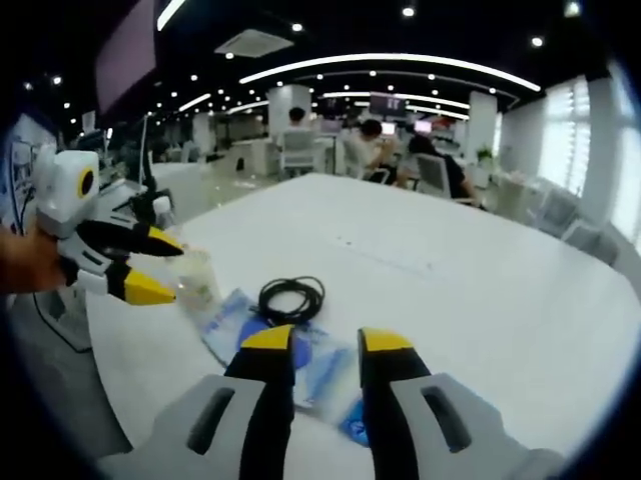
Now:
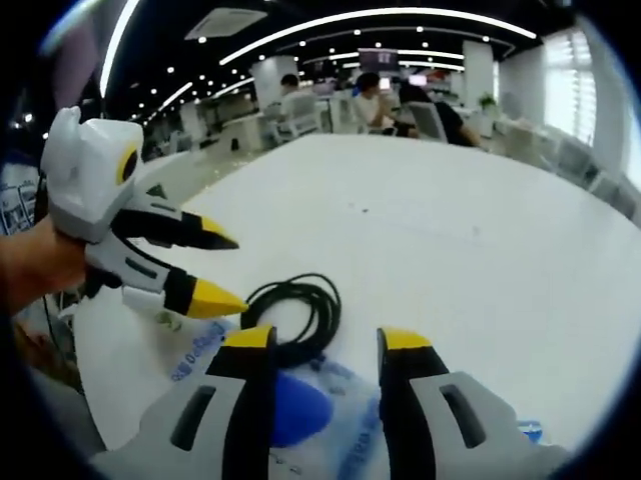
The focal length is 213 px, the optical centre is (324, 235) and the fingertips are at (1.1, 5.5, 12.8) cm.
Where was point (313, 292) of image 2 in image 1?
[308, 289]
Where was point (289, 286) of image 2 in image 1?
[293, 283]
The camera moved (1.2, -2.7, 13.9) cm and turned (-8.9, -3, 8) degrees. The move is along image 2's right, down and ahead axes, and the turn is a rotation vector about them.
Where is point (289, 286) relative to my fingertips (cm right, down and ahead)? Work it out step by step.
Same point in image 1: (293, 283)
Lens distortion: small
With the camera's turn undone = (293, 283) rotated by (8.9, 3, -8) degrees = (309, 252)
Shift in y = 252 - 286 = -34 px
Pixels from centre = 252 - 235 = 17 px
Depth = (focal length * move down - pixels from centre * move ahead) / shift = (213 * (-2.7) - 17 * 13.9) / (-34) = (-575.1 - 236.3) / (-34) = -811.4 / (-34) = 23.9 cm
Right of the camera = (x - centre x) * depth / focal length = (289 - 324) * 23.9 / 213 = -3.9 cm
Down from the camera = (y - centre y) * depth / focal length = (286 - 235) * 23.9 / 213 = 5.7 cm
Offset = (right, down, depth) - fingertips = (-3.9, 5.7, 23.9) - (1.1, 5.5, 12.8) = (-5.0, 0.2, 11.1) cm
Between the fingers? no
